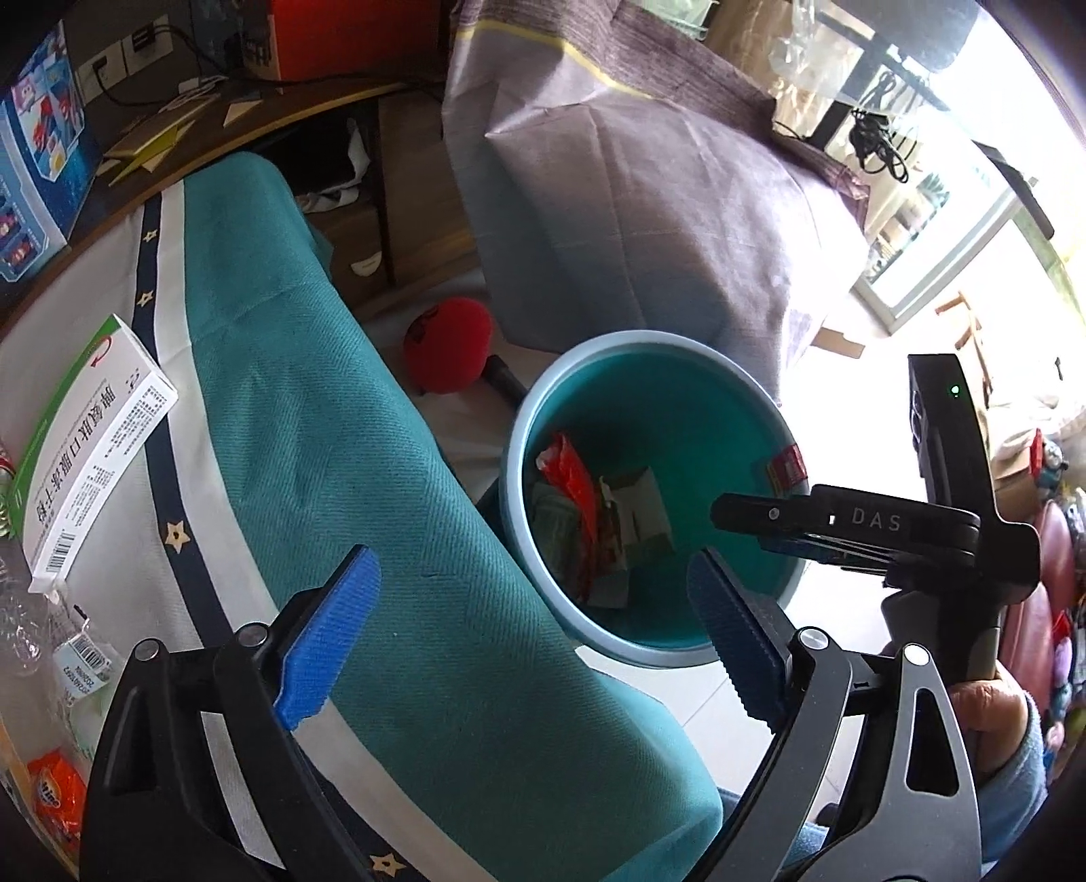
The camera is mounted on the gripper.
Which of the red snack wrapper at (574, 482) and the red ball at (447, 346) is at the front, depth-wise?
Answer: the red snack wrapper
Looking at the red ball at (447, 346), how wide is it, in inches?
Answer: 5.6 inches
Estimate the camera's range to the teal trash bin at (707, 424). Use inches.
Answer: 13.6 inches
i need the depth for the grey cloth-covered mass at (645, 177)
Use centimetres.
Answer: 31.5 centimetres
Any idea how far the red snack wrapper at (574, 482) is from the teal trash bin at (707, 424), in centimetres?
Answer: 13.0 centimetres
